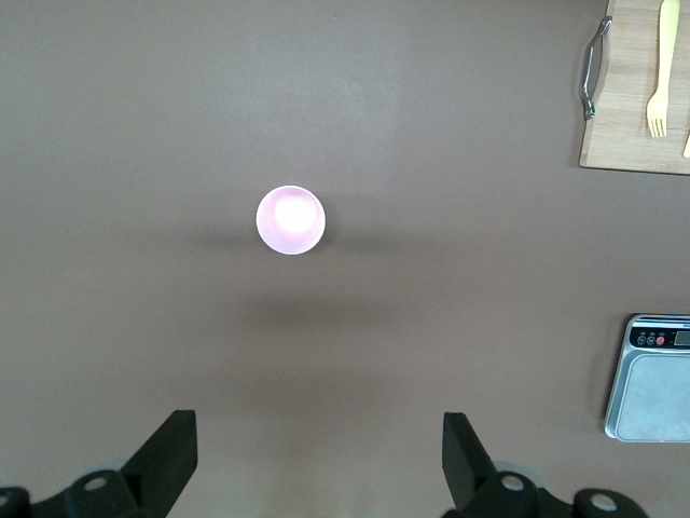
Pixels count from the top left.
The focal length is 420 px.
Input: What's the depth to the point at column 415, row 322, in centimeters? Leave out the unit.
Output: 59.2
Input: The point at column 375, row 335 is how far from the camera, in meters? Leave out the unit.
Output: 0.593
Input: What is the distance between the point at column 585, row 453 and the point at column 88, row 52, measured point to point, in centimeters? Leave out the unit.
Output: 90.0
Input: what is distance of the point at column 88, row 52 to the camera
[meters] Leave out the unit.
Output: 0.482
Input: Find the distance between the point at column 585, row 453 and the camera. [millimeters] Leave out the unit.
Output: 668
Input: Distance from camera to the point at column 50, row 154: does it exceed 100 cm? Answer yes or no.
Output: no
